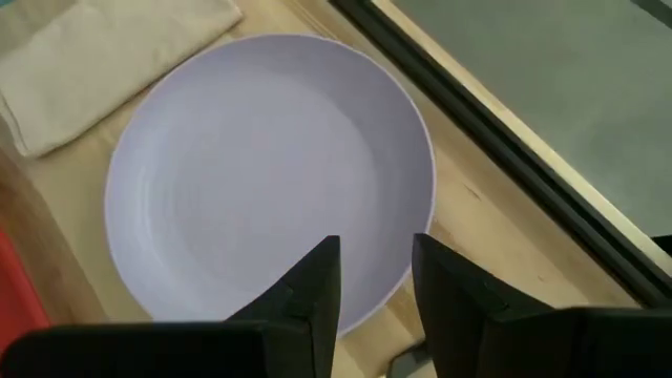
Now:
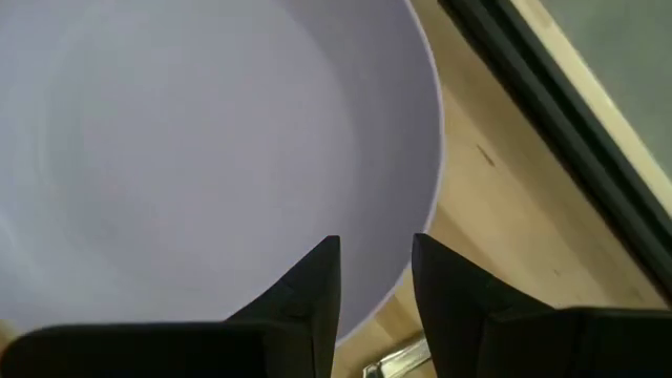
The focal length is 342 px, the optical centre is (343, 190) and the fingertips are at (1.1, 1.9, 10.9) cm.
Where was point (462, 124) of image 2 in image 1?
[453, 171]
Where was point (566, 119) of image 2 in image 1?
[528, 167]
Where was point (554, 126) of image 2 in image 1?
[517, 169]
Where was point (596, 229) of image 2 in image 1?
[566, 245]
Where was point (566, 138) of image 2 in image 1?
[527, 176]
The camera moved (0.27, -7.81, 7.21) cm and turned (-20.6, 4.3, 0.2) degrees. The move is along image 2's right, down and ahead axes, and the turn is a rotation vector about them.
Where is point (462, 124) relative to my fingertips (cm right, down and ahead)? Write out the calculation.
In image 1: (453, 171)
Lens distortion: small
With the camera's turn undone = (453, 171) rotated by (20.6, -4.3, -0.2) degrees = (433, 41)
Disparity in y = 41 − 124 = -83 px
Pixels from centre = 41 − 190 = -149 px
Depth = (focal length × move down − pixels from centre × move ahead) / disparity = (342 × (-7.81) − (-149) × 7.21) / (-83) = (-2671.02 − (-1074.29)) / (-83) = -1596.73 / (-83) = 19.2 cm
Right of the camera = (x − centre x) × depth / focal length = (462 − 343) × 19.2 / 342 = 6.7 cm
Down from the camera = (y − centre y) × depth / focal length = (124 − 190) × 19.2 / 342 = -3.7 cm
Offset = (right, down, depth) − fingertips = (6.7, -3.7, 19.2) − (1.1, 1.9, 10.9) = (5.6, -5.6, 8.3) cm
Would the fingertips close on that exact spot? no
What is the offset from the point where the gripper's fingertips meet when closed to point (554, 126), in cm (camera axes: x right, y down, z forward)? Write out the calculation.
In image 1: (517, 169)
Lens distortion: small
With the camera's turn undone = (517, 169) rotated by (20.6, -4.3, -0.2) degrees = (499, 40)
Disparity in y = 40 − 126 = -86 px
Pixels from centre = 40 − 190 = -150 px
Depth = (focal length × move down − pixels from centre × move ahead) / disparity = (342 × (-7.81) − (-150) × 7.21) / (-86) = (-2671.02 − (-1081.5)) / (-86) = -1589.52 / (-86) = 18.5 cm
Right of the camera = (x − centre x) × depth / focal length = (554 − 343) × 18.5 / 342 = 11.4 cm
Down from the camera = (y − centre y) × depth / focal length = (126 − 190) × 18.5 / 342 = -3.5 cm
Offset = (right, down, depth) − fingertips = (11.4, -3.5, 18.5) − (1.1, 1.9, 10.9) = (10.3, -5.4, 7.6) cm
Would the fingertips close on that exact spot? no
